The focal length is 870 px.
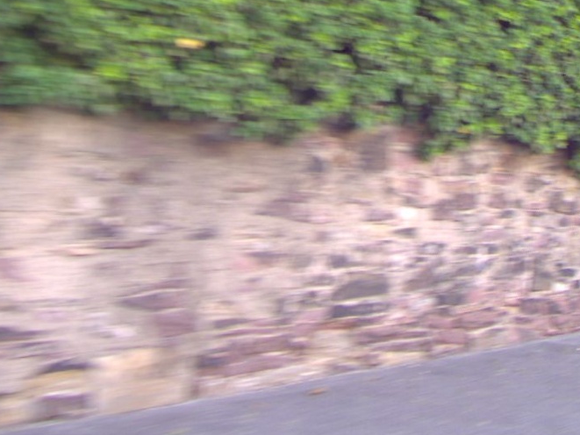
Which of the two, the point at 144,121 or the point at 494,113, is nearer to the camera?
the point at 144,121

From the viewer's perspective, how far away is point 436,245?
6224mm

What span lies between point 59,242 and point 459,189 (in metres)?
3.04

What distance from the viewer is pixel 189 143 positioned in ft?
16.3

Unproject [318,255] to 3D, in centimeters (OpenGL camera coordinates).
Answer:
(18, -23, -551)

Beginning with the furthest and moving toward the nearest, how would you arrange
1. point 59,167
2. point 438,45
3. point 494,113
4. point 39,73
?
point 494,113
point 438,45
point 59,167
point 39,73

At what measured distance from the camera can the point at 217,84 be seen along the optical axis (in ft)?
15.8

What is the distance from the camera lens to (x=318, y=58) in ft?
17.0

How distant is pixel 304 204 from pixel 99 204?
138 centimetres

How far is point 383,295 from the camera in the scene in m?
5.97

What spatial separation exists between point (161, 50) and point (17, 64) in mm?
818

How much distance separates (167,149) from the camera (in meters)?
4.85

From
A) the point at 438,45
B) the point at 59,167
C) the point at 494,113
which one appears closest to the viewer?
the point at 59,167

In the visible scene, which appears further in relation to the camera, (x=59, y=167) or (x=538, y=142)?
(x=538, y=142)

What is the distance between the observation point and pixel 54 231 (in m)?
4.48

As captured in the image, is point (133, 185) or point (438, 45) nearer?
point (133, 185)

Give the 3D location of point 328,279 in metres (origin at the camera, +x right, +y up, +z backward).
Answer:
(0.26, -0.38, -5.64)

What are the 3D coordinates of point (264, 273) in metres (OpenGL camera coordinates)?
(-0.15, -0.32, -5.33)

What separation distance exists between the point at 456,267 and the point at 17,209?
3.32 m

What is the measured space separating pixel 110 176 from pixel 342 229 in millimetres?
1683

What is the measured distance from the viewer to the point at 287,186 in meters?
5.39

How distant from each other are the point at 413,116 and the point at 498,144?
101cm

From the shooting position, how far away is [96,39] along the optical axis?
4571mm
